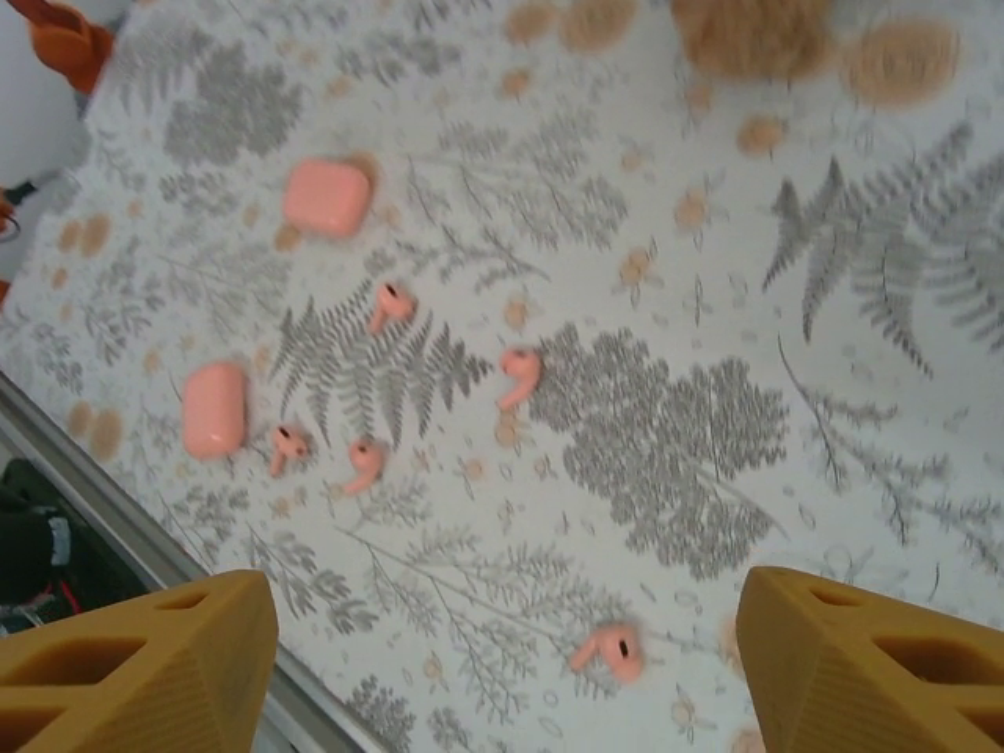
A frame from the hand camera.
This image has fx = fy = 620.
**For a grab at the centre of this view, which way would the grab be too far relative to the pink rounded charging case at (214,391), right or left?**
right

**If this photo were printed as a transparency, would the pink rounded charging case at (214,391) appear on the right or left when viewed face-down?**
right

